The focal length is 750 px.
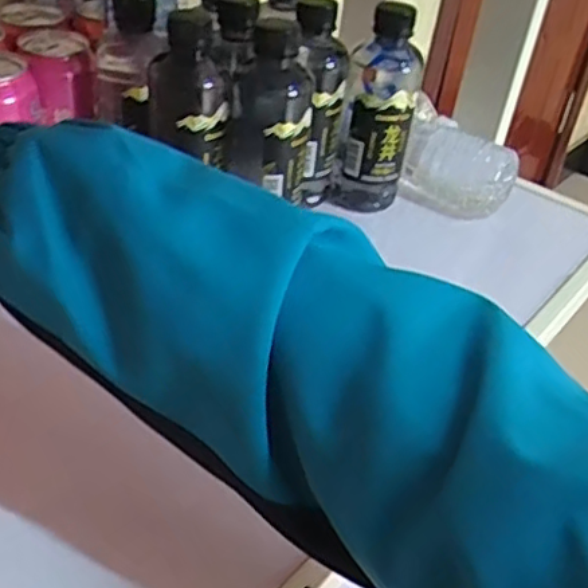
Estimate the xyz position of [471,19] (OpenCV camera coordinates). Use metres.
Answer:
(0.170, -0.262, 0.732)

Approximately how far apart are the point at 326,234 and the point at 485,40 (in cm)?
50.3

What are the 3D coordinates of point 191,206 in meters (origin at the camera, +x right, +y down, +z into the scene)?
(-0.041, -0.035, 0.301)

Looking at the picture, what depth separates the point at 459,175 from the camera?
0.682 m

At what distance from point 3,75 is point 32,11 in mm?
126

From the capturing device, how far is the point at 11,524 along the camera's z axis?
0.374 metres

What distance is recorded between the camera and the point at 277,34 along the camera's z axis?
527 millimetres

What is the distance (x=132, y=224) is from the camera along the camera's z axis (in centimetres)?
29.9

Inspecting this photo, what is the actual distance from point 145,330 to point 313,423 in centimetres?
7.6

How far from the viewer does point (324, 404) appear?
10.84 inches

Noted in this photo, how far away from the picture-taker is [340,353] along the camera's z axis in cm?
27.6

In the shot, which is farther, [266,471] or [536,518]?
[266,471]

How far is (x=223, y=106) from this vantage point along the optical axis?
544mm

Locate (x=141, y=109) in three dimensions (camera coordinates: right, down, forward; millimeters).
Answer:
(-114, -138, 564)

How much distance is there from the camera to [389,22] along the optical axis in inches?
23.38

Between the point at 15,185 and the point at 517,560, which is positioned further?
the point at 15,185

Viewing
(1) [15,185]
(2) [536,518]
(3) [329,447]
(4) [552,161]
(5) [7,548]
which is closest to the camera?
(2) [536,518]

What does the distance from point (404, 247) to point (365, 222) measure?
50 mm

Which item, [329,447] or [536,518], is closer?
[536,518]

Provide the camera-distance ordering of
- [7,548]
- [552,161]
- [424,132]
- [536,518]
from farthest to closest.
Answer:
[552,161] → [424,132] → [7,548] → [536,518]

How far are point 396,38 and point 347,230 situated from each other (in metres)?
0.340

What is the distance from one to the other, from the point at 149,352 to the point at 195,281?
3.5 cm

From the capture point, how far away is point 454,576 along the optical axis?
0.240m
